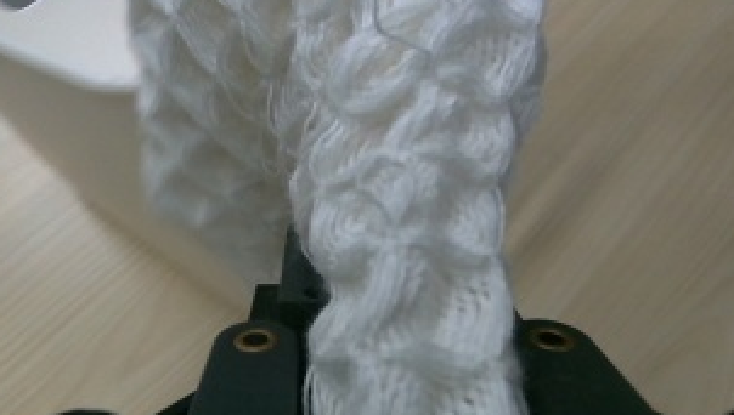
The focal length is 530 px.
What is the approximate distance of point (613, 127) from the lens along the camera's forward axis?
29.0 cm

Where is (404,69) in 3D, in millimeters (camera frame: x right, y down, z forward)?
(5, -19, 75)

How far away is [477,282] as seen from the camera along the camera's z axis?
6.8 centimetres

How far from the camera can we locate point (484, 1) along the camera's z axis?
0.252ft

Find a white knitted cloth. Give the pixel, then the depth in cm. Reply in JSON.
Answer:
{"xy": [409, 171], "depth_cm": 7.2}

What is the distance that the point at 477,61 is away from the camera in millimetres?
76

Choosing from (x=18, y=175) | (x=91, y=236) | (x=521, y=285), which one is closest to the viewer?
(x=521, y=285)

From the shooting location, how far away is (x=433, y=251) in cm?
6.9

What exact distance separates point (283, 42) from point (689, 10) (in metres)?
0.346

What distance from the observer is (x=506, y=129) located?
2.98 inches

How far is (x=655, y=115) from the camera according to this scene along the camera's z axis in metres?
0.292

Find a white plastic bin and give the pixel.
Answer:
(35, 37)

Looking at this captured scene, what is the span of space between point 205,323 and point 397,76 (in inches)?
8.20

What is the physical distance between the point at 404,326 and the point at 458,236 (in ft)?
0.045

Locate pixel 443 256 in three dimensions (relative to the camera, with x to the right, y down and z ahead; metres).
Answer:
(0.010, 0.006, 0.069)

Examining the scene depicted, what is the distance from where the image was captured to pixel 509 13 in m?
0.077

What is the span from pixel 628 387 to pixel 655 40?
12.59 inches

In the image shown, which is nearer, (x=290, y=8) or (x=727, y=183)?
(x=290, y=8)
